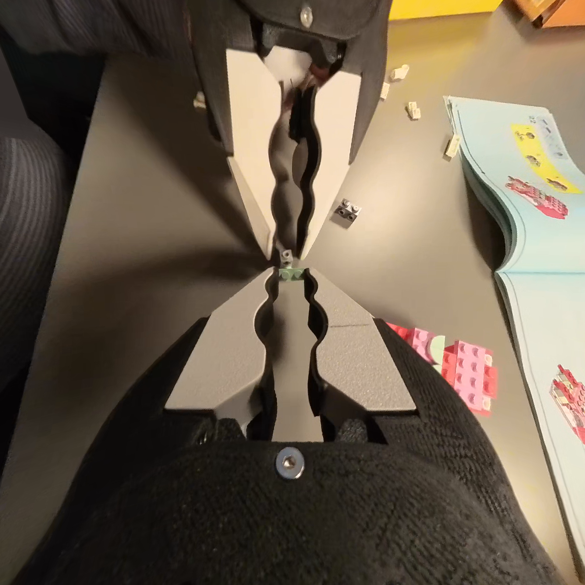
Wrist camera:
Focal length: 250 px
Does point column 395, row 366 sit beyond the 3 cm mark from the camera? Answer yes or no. yes
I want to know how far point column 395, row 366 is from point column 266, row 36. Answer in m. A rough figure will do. Straight line: 0.14 m.
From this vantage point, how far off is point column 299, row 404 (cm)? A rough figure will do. 15 cm.
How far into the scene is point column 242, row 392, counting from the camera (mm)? About 68 mm from the camera.
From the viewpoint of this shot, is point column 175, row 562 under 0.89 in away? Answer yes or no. no
